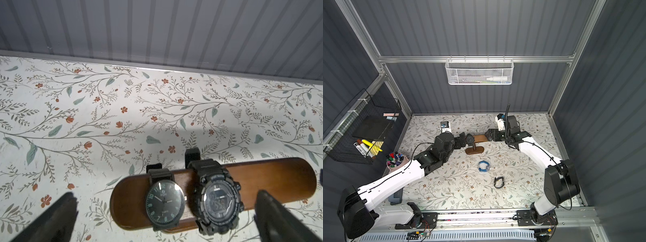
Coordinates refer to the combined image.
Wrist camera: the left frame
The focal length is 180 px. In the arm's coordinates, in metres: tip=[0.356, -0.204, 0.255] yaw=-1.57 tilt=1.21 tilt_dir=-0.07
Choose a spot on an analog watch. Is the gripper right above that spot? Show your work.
Analog watch: at (165, 202)
Spot straight below the gripper: (144, 230)
Gap right in the picture ≈ 0.016 m
Gap up in the picture ≈ 0.019 m
Picture right, in the arm's axes = (cos(yaw), sin(yaw)) = (cos(-1.57), sin(-1.57)) = (0.001, -1.000)
Picture up, in the arm's axes = (-sin(yaw), cos(yaw)) = (1.000, 0.001)
Move = gap right · picture right + gap up · picture up = 0.016 · (0.001, -1.000) + 0.019 · (1.000, 0.001) = (0.019, -0.016) m
New position = tip + move = (0.356, -0.204) + (0.019, -0.016) = (0.375, -0.220) m
Length of the move = √(0.019² + (-0.016)²) = 0.025 m
Lined up (within 0.02 m)? 0.025 ≥ 0.02, so no
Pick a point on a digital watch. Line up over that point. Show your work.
Digital watch: at (220, 202)
Spot straight below the gripper: (144, 230)
Gap right in the picture ≈ 0.069 m
Gap up in the picture ≈ 0.019 m
Picture right, in the arm's axes = (cos(yaw), sin(yaw)) = (cos(-1.57), sin(-1.57)) = (0.001, -1.000)
Picture up, in the arm's axes = (-sin(yaw), cos(yaw)) = (1.000, 0.001)
Move = gap right · picture right + gap up · picture up = 0.069 · (0.001, -1.000) + 0.019 · (1.000, 0.001) = (0.019, -0.069) m
New position = tip + move = (0.356, -0.204) + (0.019, -0.069) = (0.375, -0.273) m
Length of the move = √(0.019² + (-0.069)²) = 0.072 m
Lined up before moving (within 0.02 m)? 0.072 ≥ 0.02, so no
